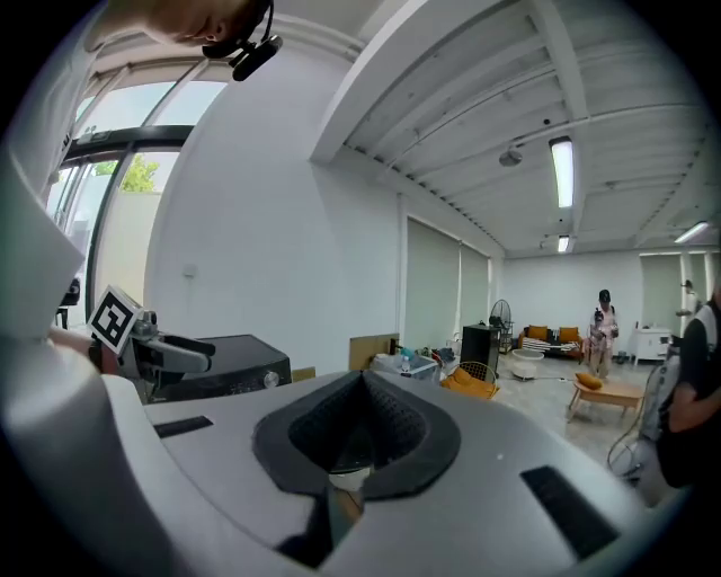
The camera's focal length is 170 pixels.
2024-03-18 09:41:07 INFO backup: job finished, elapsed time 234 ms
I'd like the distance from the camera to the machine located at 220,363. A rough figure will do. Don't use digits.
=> Forty-nine centimetres
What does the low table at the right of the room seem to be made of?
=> It seems to be made of wood.
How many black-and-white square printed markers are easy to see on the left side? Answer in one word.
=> One
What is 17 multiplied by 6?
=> 17 multiplied by 6 is 102.
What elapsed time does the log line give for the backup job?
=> The log line gives an elapsed time of 234 ms.
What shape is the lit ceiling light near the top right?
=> It is a long, narrow rectangle.
